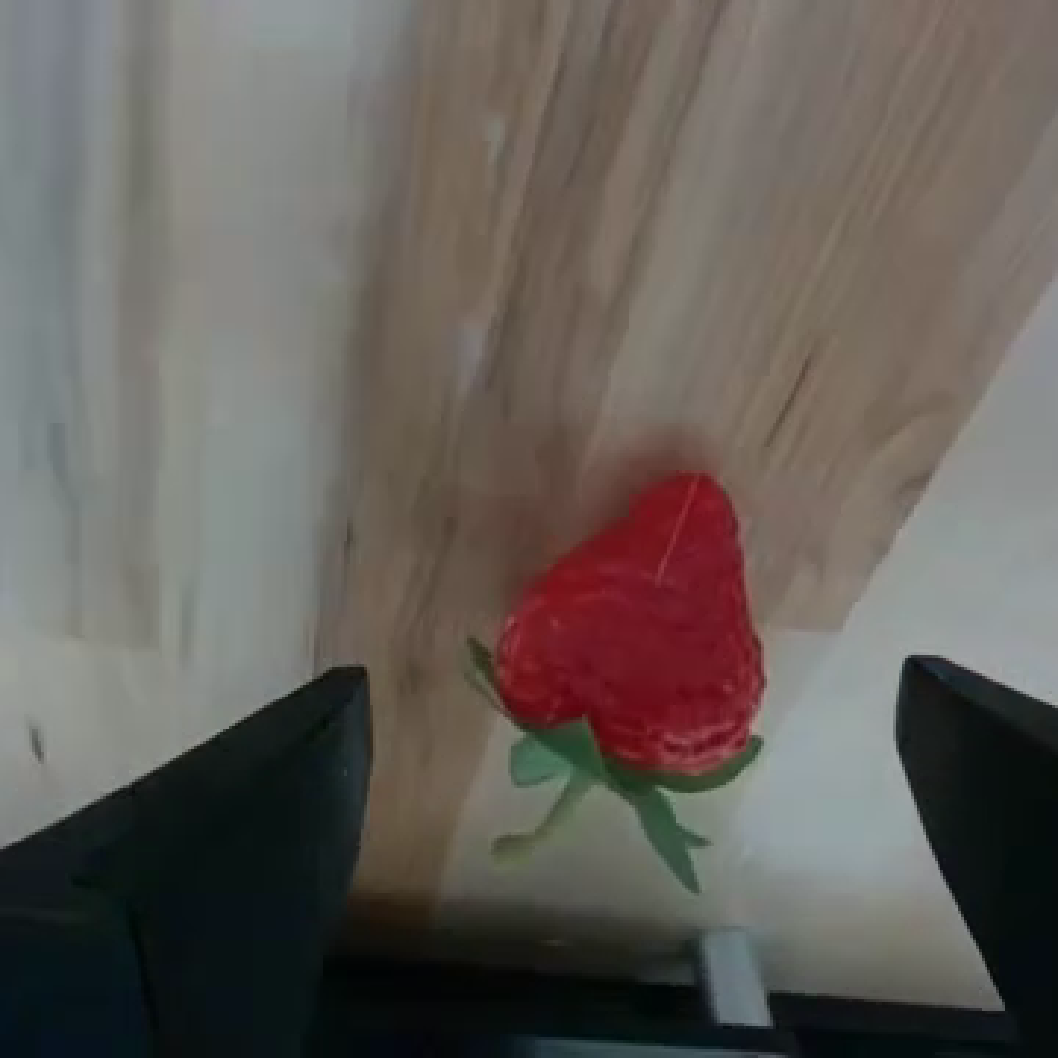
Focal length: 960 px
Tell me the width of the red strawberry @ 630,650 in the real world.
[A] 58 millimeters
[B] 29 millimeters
[B]
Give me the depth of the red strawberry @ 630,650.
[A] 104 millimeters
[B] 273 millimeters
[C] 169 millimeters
[A]
